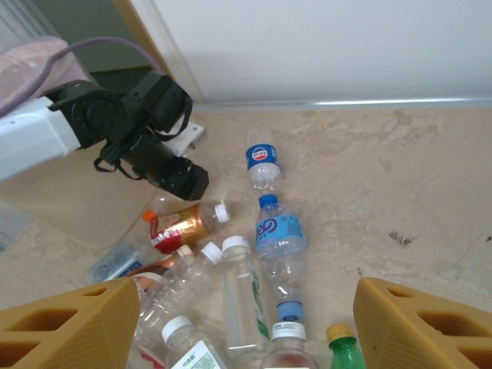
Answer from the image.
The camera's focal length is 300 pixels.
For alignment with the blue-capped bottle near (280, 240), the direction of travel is right.
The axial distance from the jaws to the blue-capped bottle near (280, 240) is 26.9 centimetres.
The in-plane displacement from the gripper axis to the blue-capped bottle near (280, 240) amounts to 4.6 centimetres right and 18.6 centimetres down.
